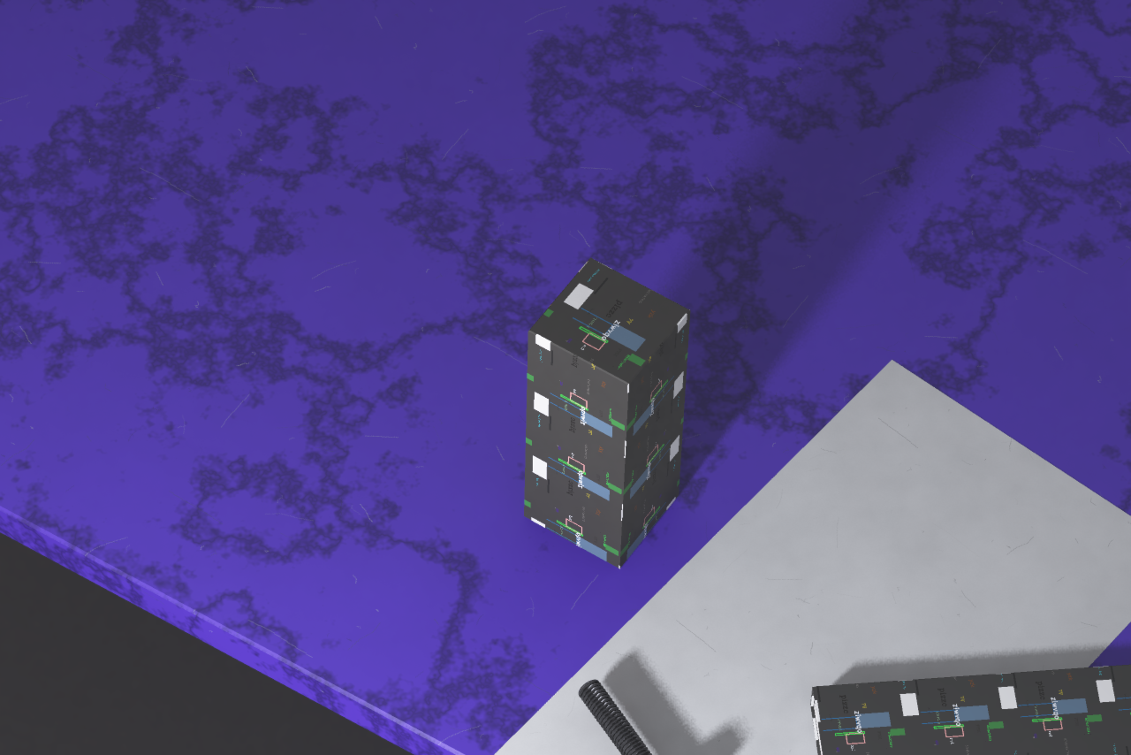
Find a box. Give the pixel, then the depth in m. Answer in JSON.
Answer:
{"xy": [605, 411], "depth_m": 3.113}

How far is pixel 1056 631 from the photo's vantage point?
321.1cm

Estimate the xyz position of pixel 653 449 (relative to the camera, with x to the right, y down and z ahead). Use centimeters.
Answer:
(5.5, 4.5, 317.8)

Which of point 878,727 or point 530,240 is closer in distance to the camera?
point 878,727

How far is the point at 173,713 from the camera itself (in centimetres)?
417.4

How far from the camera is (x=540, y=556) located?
3239mm

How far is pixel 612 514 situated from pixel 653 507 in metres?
0.05

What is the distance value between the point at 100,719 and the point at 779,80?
99.4 centimetres

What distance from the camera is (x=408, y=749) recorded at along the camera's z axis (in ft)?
10.43

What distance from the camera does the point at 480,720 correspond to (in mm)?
3163

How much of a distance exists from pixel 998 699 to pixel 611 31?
2.009 feet

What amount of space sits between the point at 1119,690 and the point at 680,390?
0.33 meters

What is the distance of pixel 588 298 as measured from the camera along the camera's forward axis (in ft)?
10.22

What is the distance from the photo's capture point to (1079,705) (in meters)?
3.15

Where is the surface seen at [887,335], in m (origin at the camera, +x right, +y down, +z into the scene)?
(0.213, -0.028, 3.352)

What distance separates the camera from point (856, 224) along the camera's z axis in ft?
11.18
